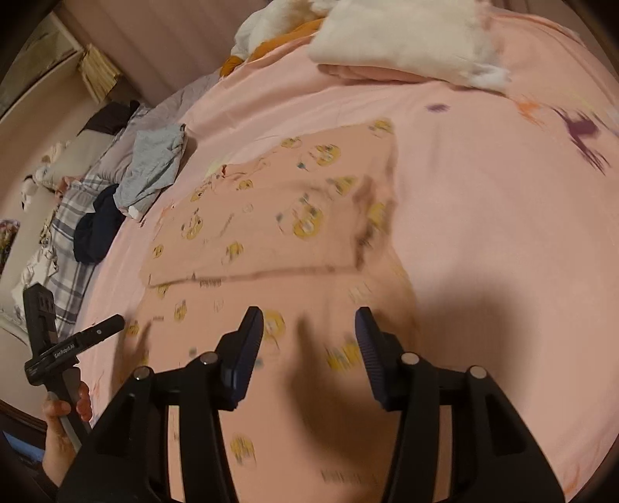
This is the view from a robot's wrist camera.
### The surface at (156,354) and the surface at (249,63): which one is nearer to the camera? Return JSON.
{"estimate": "surface at (156,354)"}

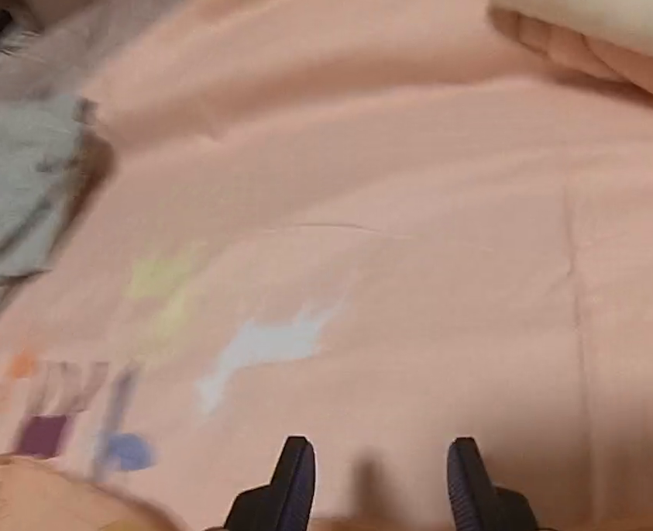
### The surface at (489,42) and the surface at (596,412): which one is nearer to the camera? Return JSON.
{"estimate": "surface at (596,412)"}

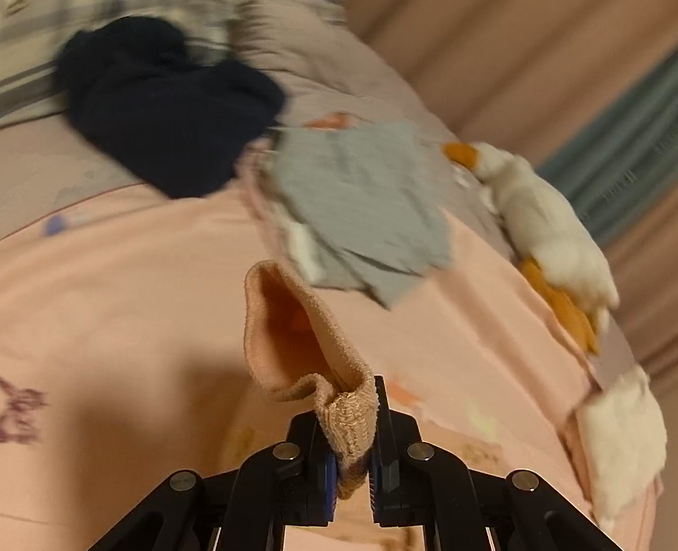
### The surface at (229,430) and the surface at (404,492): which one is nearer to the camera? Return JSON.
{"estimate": "surface at (404,492)"}

